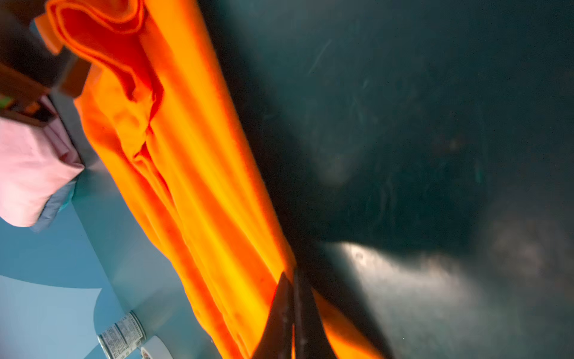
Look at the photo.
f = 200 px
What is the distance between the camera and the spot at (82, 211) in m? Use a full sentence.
Looking through the camera, the spot at (82, 211) is about 0.484 m away.
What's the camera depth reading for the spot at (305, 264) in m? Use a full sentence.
In camera coordinates, the spot at (305, 264) has a depth of 0.116 m.
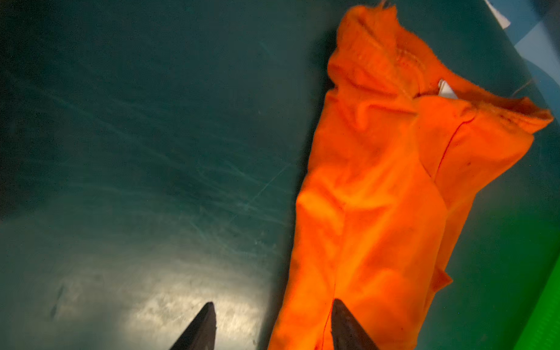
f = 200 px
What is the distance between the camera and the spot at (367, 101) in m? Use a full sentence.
Looking through the camera, the spot at (367, 101) is about 0.131 m away.
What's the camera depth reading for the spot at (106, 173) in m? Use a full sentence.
In camera coordinates, the spot at (106, 173) has a depth of 0.111 m.
